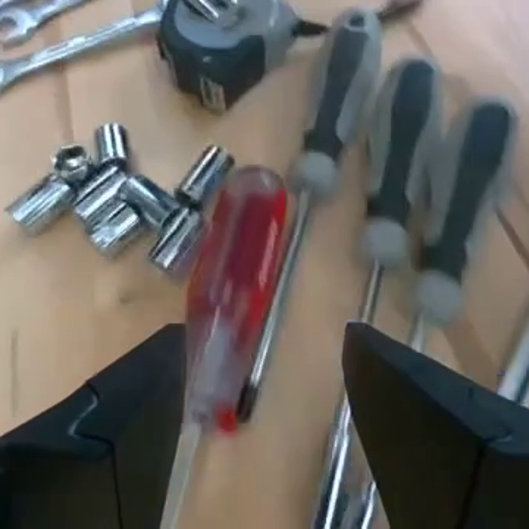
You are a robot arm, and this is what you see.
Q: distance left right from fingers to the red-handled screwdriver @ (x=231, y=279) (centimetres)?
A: Left 1.2 centimetres
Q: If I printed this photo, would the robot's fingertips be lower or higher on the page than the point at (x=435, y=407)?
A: Higher
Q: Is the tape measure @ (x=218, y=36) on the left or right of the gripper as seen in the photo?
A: Left
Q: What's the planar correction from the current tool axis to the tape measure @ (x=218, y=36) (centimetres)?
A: Left 1.9 centimetres, up 7.5 centimetres
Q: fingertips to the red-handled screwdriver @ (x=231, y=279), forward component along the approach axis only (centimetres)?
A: 6.4 centimetres
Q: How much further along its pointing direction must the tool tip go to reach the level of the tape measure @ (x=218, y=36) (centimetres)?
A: 15.0 centimetres
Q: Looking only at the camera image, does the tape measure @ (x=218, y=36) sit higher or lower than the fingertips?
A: Higher
